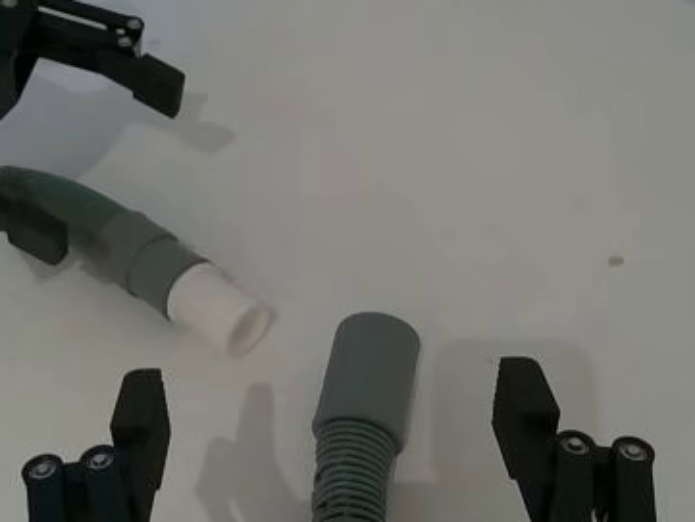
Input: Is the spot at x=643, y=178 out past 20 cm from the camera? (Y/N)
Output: Y
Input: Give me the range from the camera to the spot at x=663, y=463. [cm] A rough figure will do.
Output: Around 21 cm.
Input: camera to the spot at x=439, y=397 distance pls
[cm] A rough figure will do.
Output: The depth is 23 cm.
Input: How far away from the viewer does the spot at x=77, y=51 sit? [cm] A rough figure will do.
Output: About 26 cm.
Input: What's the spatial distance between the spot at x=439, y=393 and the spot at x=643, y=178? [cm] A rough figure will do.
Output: The distance is about 11 cm.
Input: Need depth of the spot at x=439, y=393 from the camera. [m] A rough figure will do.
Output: Estimated at 0.23 m.
